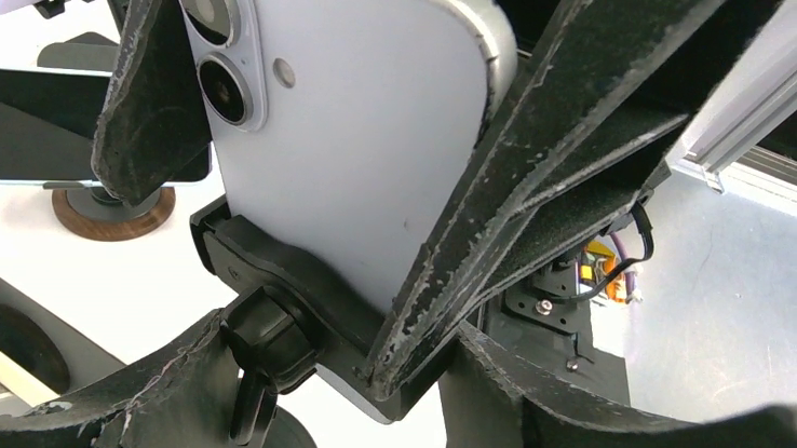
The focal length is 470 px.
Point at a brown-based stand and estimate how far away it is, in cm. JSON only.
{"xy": [95, 216], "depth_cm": 36.1}
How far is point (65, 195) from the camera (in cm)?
36.8
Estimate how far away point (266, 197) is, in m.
0.11
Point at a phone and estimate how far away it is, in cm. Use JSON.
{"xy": [38, 105], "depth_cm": 30.0}
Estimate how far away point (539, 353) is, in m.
0.40
